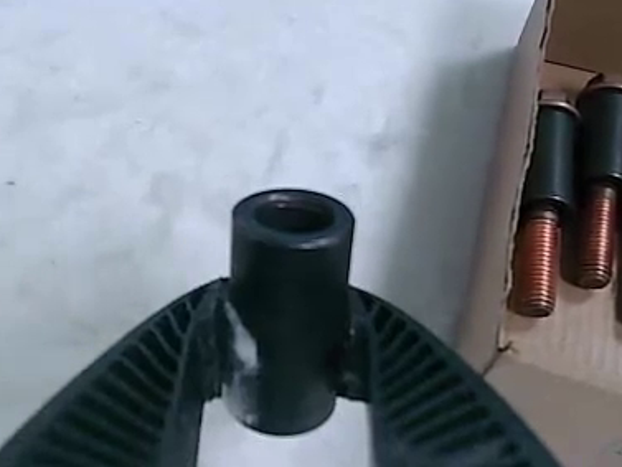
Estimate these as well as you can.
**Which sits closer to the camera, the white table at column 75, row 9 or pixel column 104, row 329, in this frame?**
Pixel column 104, row 329.

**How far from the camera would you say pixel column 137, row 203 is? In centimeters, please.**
I'd say 22.4 cm.

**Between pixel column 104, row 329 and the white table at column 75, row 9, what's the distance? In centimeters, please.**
About 12.7 cm, straight-line.

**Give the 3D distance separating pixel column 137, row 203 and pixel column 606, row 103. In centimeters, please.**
Roughly 14.7 cm in a straight line.

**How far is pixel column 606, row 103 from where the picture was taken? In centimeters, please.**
Close to 22.9 cm.

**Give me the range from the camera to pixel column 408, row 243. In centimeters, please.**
Approximately 22.1 cm.

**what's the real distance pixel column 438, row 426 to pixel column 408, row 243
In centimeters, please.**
Roughly 12.8 cm in a straight line.

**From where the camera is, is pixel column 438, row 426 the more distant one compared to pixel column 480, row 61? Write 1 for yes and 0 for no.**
0

